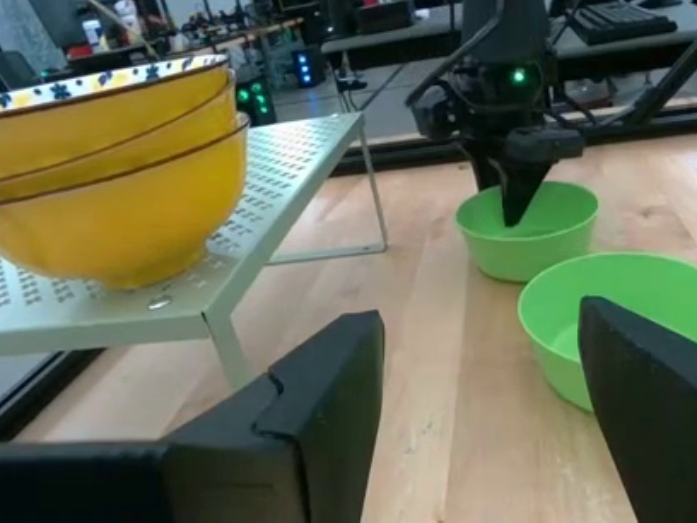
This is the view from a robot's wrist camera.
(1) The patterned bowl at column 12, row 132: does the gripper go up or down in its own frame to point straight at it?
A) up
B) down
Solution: A
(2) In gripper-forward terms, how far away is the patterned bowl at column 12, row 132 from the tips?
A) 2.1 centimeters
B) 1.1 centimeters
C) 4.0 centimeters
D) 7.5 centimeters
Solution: D
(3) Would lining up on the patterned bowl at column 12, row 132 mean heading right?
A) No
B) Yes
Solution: A
